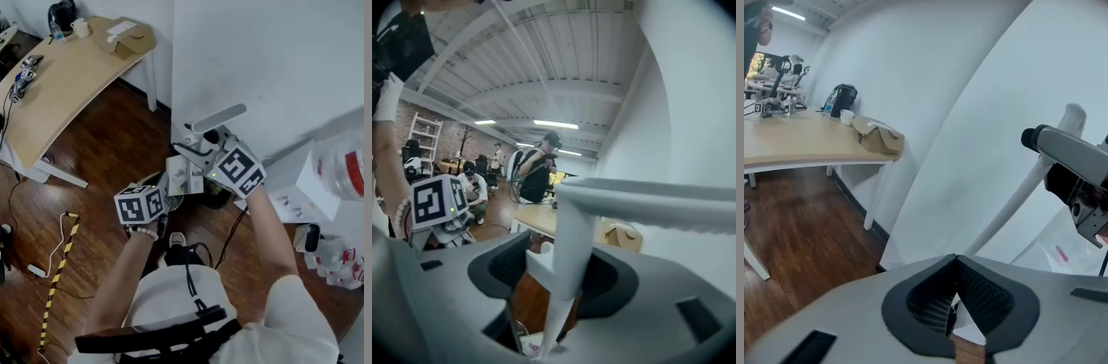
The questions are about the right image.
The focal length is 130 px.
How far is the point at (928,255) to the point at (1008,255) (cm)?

They're about 47.7 cm apart.

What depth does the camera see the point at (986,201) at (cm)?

The point at (986,201) sits about 42.4 cm away.

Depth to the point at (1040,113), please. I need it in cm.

29.2 cm from the camera.

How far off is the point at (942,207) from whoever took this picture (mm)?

I'd estimate 520 mm.

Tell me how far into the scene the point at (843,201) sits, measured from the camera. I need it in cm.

131.7 cm from the camera.

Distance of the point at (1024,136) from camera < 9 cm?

no

